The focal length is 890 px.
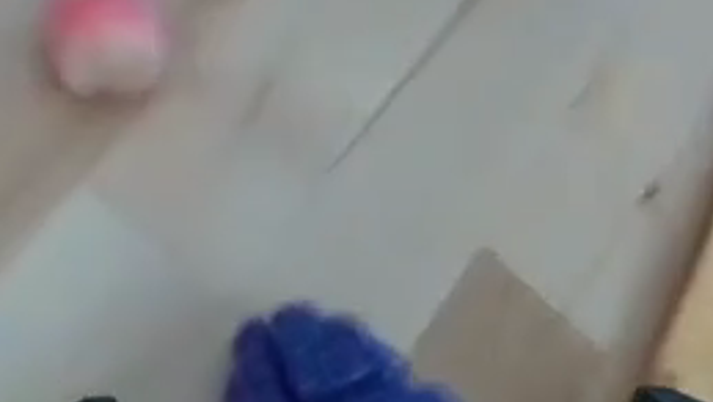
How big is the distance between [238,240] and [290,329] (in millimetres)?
33

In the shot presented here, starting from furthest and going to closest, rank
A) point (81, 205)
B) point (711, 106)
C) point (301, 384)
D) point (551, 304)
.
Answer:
point (711, 106) > point (551, 304) > point (81, 205) > point (301, 384)

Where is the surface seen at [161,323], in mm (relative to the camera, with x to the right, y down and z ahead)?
(-45, 28, 200)

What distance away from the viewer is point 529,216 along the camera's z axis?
0.807 ft

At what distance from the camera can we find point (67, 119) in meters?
0.203

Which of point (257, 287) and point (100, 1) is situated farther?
point (257, 287)

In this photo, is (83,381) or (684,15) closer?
(83,381)

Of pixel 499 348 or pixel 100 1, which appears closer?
pixel 100 1

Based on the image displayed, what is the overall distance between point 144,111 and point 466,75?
0.089m

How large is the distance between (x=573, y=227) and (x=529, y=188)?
0.017 metres

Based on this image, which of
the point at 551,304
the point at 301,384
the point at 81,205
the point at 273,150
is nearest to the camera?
the point at 301,384

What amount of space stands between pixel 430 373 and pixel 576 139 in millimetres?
82

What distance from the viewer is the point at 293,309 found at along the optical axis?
7.67 inches

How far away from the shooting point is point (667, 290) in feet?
0.845

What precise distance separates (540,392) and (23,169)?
140 mm

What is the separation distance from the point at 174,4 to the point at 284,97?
3.5 cm

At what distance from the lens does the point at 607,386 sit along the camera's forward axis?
0.795 ft

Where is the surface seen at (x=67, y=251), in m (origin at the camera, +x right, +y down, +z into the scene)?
(-0.065, 0.011, 0.195)

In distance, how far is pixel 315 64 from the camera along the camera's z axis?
23.2 cm

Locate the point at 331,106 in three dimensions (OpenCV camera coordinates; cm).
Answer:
(-0.7, -2.4, 23.1)

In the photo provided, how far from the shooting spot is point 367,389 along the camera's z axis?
0.174 meters

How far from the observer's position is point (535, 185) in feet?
0.817

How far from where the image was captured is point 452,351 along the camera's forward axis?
0.227 meters
